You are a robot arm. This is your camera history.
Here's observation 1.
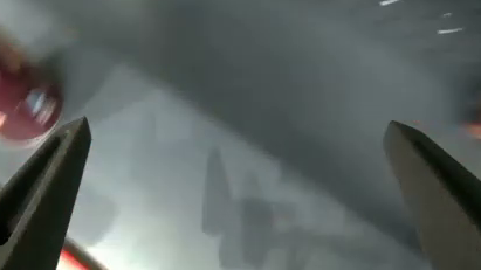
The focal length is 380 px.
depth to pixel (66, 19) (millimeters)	356
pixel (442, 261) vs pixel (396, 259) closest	pixel (442, 261)
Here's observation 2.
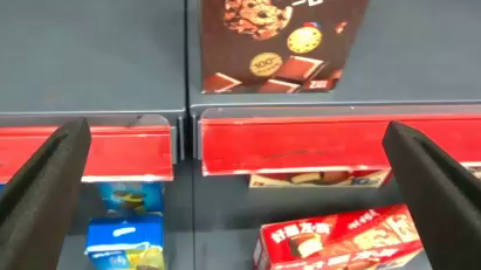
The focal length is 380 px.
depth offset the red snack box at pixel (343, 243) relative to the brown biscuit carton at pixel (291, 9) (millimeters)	311
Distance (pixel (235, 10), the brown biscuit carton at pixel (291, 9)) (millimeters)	29
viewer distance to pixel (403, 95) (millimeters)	267
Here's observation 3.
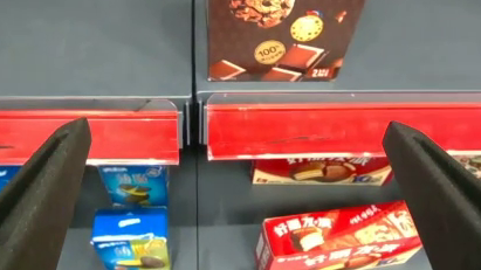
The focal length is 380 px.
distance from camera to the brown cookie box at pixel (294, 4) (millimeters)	222
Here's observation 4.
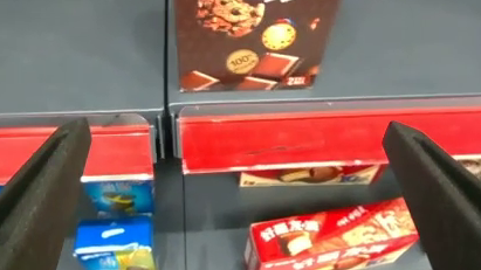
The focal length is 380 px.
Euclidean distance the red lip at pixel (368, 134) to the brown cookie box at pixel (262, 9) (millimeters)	115
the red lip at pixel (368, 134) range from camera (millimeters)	266
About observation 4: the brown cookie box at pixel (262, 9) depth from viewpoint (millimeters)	209
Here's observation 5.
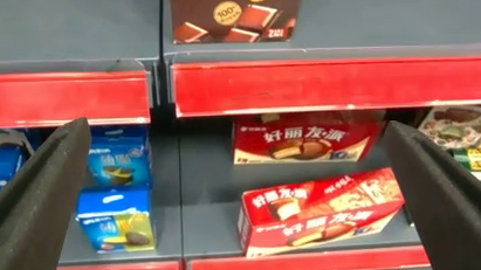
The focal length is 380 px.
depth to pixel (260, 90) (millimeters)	293
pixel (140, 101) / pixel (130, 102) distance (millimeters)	7
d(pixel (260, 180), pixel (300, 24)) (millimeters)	428
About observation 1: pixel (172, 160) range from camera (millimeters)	313
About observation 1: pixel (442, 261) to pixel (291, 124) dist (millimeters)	240
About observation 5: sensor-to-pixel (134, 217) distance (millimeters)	519
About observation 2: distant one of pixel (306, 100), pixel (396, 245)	pixel (396, 245)
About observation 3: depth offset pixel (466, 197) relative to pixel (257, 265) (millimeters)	-511
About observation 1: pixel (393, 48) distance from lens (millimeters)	360
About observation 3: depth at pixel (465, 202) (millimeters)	93
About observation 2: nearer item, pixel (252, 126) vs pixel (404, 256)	pixel (252, 126)
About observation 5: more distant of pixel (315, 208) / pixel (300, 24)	pixel (315, 208)
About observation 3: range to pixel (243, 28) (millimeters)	233
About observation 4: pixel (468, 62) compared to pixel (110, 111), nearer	pixel (110, 111)
